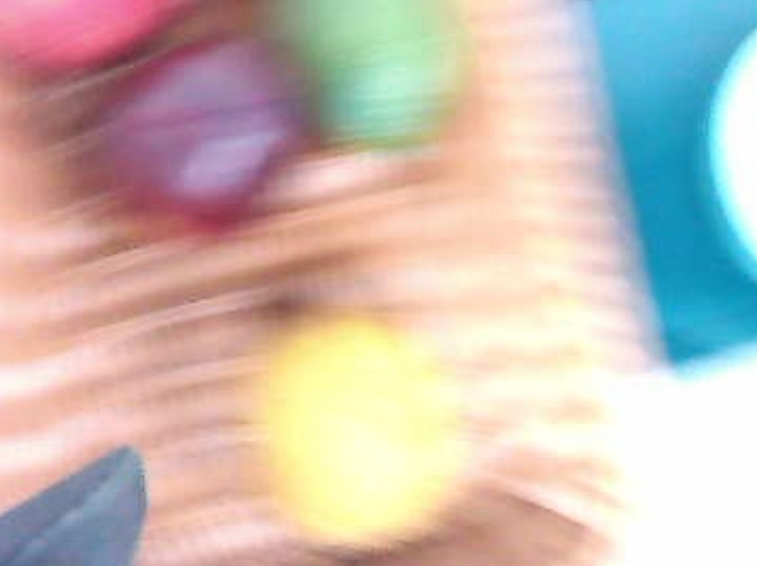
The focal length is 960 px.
Current distance from fingertips to the red fruit at x=204, y=119? Roughly is fine.
Answer:
About 0.20 meters.
Which way is the green fruit at x=365, y=13 from the hand, and how far along each of the hand's axes? Roughly is fine.
Answer:
0.05 meters left, 0.03 meters up, 0.21 meters forward.
